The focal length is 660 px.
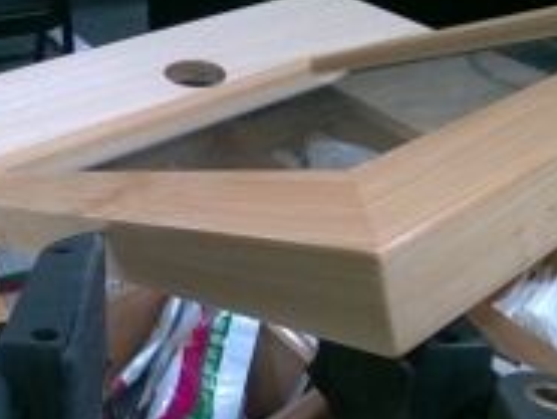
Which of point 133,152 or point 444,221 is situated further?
point 133,152

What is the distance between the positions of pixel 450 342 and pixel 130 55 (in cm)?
50.4

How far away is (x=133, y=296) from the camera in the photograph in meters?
0.23

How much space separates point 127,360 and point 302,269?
0.17 metres

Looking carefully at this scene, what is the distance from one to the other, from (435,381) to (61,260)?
5.4 centimetres

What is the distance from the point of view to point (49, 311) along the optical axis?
0.258 ft

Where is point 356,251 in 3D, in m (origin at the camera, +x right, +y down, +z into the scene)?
(0.008, 0.005, 0.076)

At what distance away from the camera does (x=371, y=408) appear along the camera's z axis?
0.289 feet

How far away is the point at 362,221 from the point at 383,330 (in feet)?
0.04

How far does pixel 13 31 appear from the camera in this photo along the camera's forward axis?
1.16 meters

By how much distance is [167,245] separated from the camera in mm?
100

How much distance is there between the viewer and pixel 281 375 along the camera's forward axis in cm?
21.9

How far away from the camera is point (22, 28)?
117.1 cm

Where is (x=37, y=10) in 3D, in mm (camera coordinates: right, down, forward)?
(-443, -367, 1170)

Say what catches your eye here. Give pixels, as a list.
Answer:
- lid (248,218)

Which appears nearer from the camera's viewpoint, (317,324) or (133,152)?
(317,324)

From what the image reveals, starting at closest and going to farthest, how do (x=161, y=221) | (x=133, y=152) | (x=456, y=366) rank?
(x=456, y=366)
(x=161, y=221)
(x=133, y=152)

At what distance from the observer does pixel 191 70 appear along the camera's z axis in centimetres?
54.2
